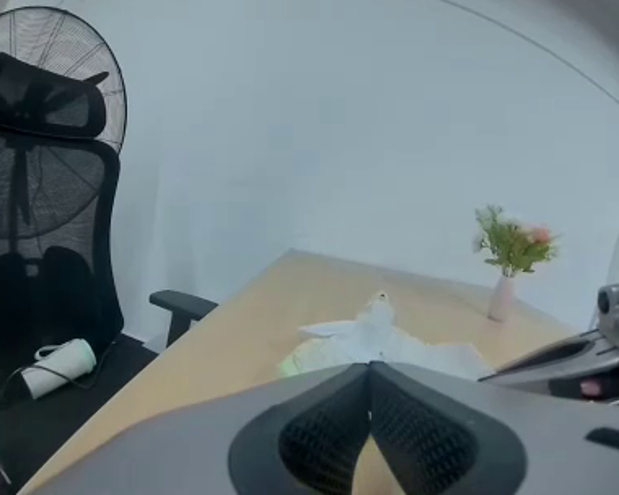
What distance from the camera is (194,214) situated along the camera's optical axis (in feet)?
3.47

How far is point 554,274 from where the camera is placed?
0.87 m

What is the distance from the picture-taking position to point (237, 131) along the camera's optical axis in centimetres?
98.8

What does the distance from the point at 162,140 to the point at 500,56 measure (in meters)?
1.65

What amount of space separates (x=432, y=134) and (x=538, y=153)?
58.1 cm

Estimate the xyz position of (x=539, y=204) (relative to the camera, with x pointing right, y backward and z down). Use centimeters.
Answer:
(108.8, -84.4, -21.8)

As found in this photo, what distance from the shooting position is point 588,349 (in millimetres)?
86

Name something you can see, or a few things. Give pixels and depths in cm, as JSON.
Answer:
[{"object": "pack", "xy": [339, 339], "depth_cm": 23.0}]

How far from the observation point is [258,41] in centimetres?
92.6

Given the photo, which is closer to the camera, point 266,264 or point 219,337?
point 219,337

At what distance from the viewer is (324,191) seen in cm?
97.1

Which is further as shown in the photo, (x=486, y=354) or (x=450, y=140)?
(x=450, y=140)

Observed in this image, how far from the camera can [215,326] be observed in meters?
0.34

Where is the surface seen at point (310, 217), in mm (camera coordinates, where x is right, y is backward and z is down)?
(1, -992, -121)

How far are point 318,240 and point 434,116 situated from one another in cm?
72.0

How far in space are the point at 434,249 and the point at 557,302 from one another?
855 mm

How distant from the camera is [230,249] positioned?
105.5 cm

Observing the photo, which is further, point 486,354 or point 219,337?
point 486,354
